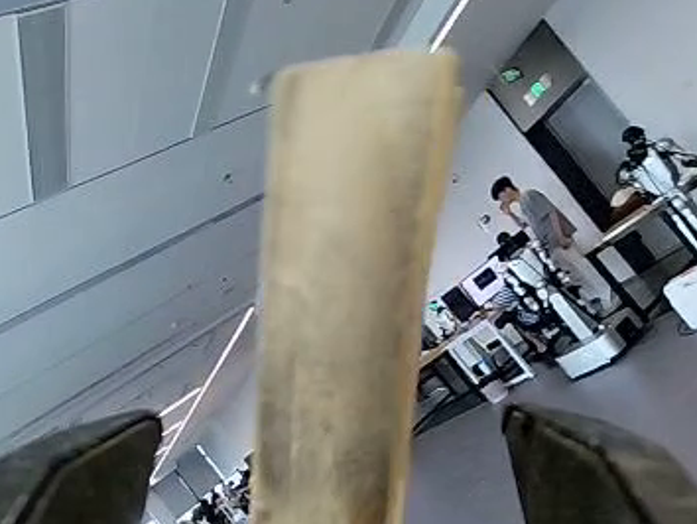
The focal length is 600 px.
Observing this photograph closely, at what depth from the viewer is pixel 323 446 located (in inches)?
3.34

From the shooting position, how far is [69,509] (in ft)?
0.223

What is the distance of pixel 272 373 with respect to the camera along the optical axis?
0.084 m

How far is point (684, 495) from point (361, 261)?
0.165 ft

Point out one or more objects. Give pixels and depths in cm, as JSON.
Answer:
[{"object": "leg", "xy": [341, 347], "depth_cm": 8.5}]

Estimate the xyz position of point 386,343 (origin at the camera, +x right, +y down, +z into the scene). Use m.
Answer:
(0.005, 0.012, 0.083)

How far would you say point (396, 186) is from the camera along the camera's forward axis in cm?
8.7

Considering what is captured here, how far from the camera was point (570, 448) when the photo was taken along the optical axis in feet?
0.252

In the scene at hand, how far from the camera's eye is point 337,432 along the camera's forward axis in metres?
0.084

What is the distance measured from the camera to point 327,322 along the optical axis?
0.281 feet

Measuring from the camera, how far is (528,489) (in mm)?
89

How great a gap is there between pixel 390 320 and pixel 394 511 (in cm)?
2.8

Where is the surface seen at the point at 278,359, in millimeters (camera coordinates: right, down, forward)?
(-10, 14, 84)

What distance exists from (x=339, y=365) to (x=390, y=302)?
12mm
